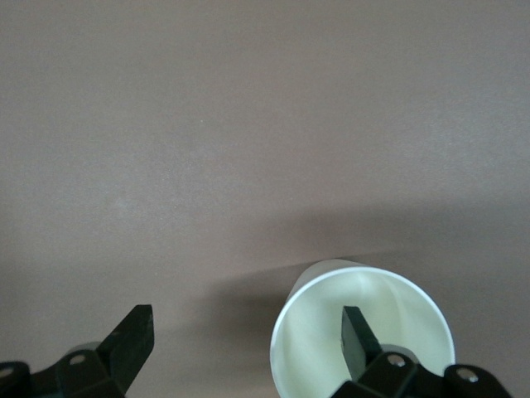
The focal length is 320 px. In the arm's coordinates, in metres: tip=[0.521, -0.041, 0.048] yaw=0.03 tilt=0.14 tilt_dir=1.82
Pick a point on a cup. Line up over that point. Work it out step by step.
Cup: pixel (403, 317)
Spot straight below the gripper: (255, 297)
Error right in the image ≈ 0.092 m
Error up in the image ≈ -0.008 m
Image right, in the arm's axes = (cos(yaw), sin(yaw)) = (cos(0.03), sin(0.03)) = (1.000, 0.030)
Image up, in the arm's axes = (-sin(yaw), cos(yaw)) = (-0.030, 1.000)
Move = error right * image right + error up * image up = 0.092 * (1.000, 0.030) + (-0.008) * (-0.030, 1.000) = (0.092, -0.005) m
Goal = tip + move = (0.521, -0.041) + (0.092, -0.005) = (0.613, -0.046) m
Length of the move = sqrt(0.092^2 + (-0.005)^2) = 0.092 m
Lined up already (within 0.02 m)? 0.092 >= 0.02, so no
